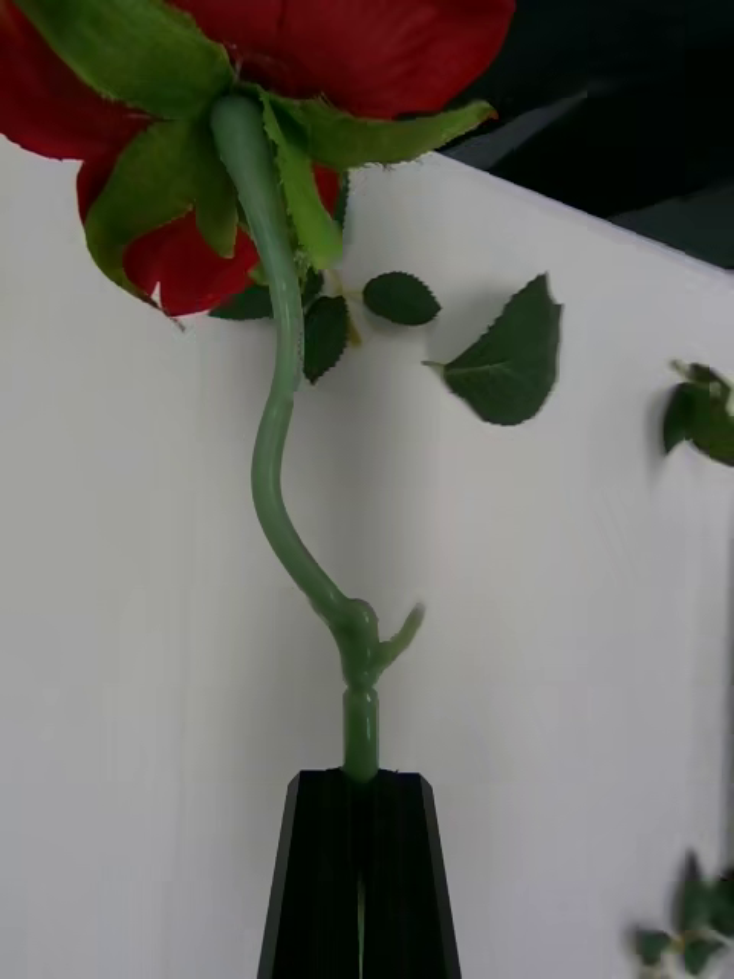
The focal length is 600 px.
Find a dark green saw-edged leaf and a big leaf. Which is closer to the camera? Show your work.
Dark green saw-edged leaf: pixel (396, 297), depth ≈ 30.6 cm
Big leaf: pixel (161, 58), depth ≈ 8.4 cm
Comparison: 8.4 < 30.6
Answer: big leaf
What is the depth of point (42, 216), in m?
0.240
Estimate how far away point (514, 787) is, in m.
0.360
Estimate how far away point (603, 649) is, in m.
0.399
